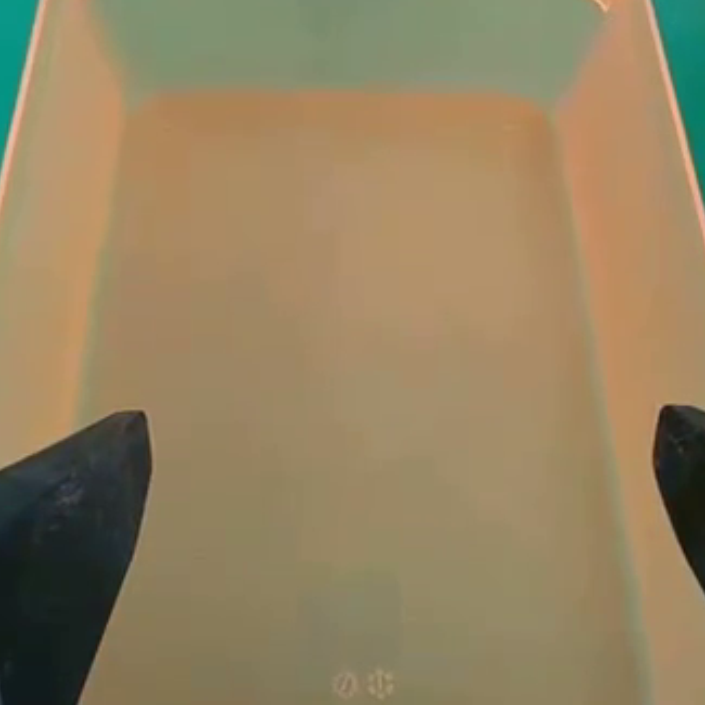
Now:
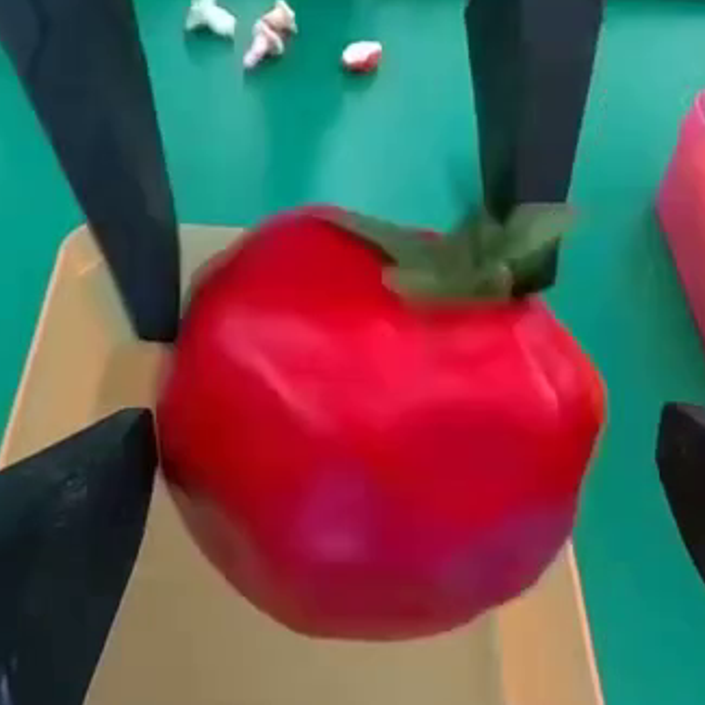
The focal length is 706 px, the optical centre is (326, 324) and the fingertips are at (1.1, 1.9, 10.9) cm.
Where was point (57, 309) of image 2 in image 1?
[50, 41]
